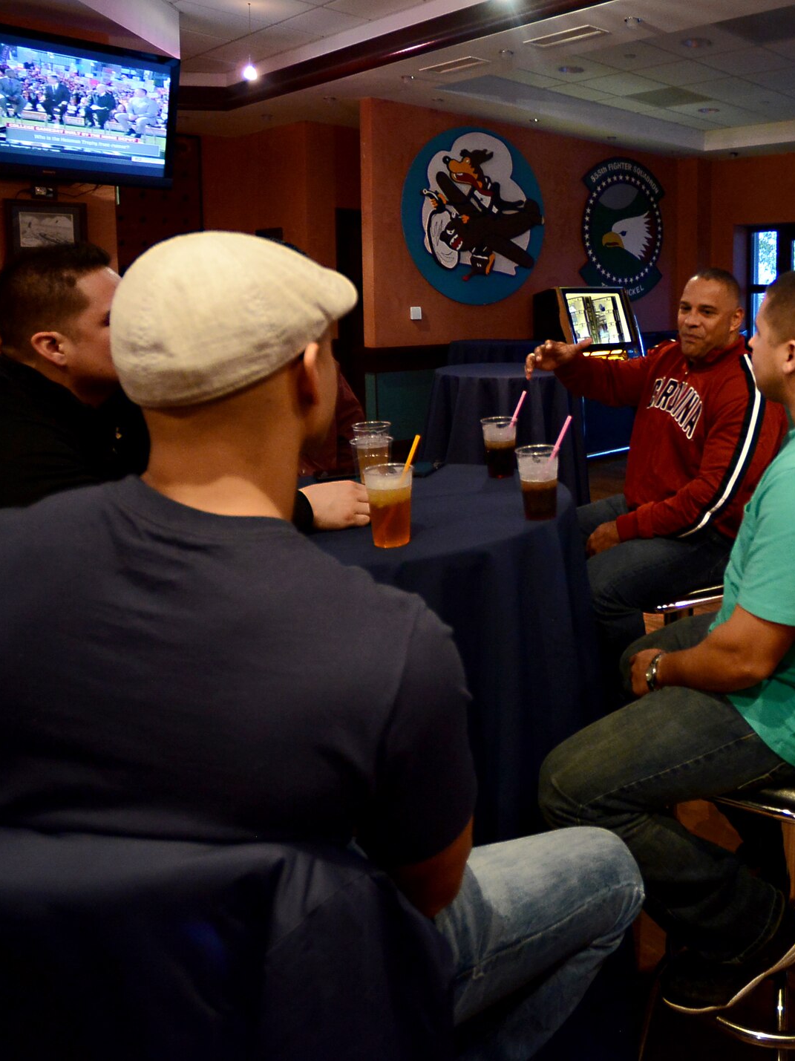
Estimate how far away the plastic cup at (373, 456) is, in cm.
188.0
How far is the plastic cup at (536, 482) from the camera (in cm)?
178.6
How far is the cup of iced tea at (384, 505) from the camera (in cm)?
159.5
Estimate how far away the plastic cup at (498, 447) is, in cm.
215.0
